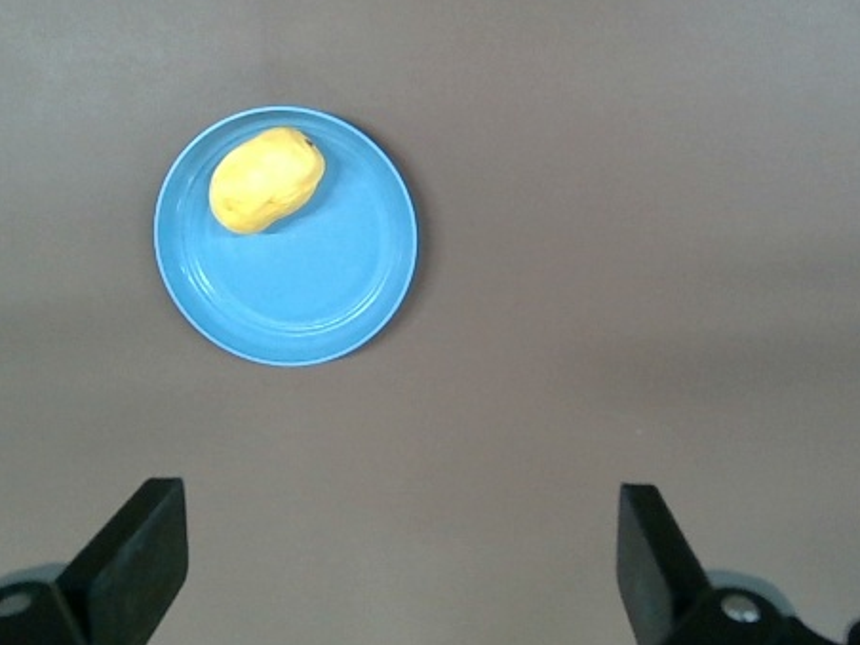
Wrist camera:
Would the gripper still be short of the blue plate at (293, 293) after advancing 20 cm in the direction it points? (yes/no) Yes
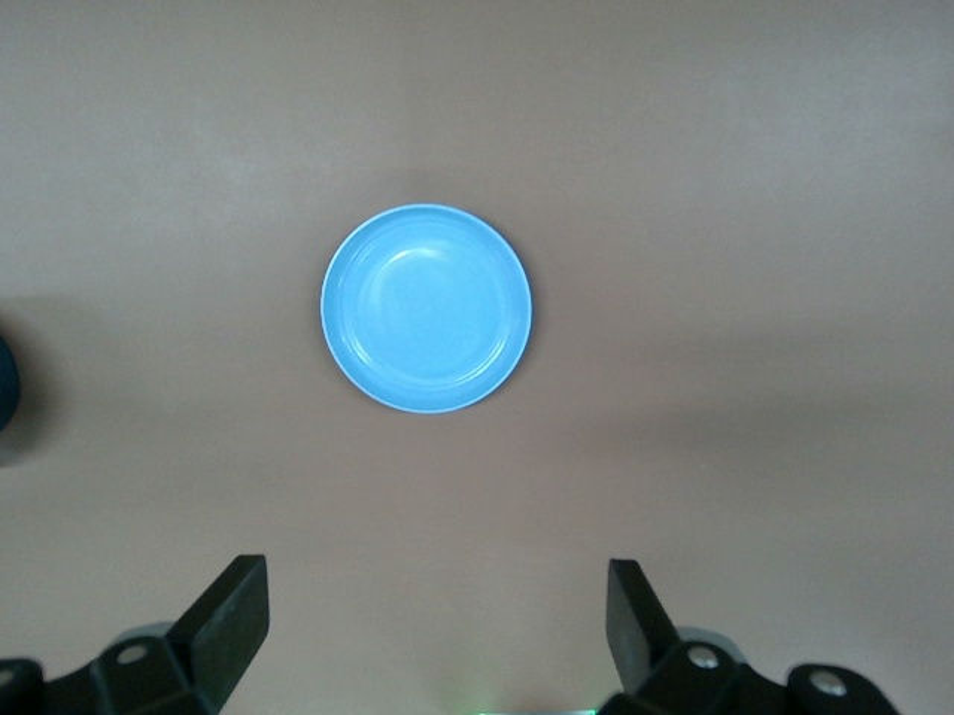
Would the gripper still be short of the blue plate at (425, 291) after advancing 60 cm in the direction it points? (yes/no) No
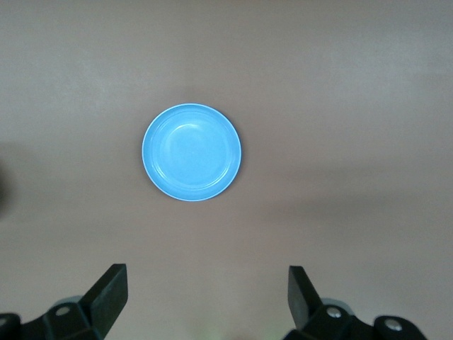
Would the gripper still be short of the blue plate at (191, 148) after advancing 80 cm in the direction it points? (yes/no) No
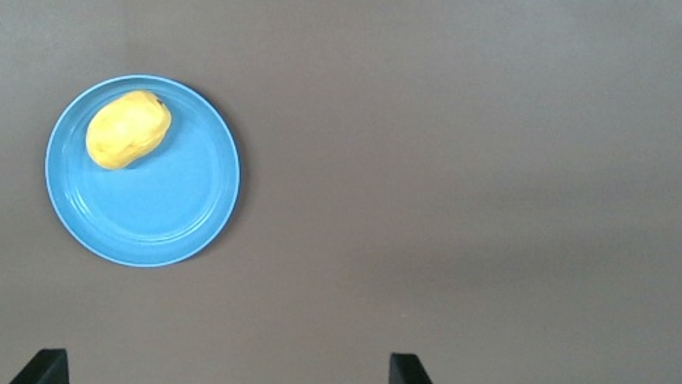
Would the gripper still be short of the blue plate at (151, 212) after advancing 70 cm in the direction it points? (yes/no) No
